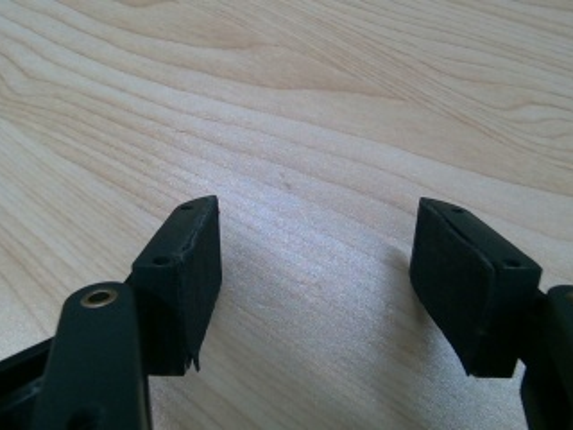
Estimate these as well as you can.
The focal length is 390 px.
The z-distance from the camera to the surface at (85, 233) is 11.4 cm.
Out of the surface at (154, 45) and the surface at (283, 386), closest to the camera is the surface at (283, 386).
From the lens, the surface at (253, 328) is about 10.1 cm away.
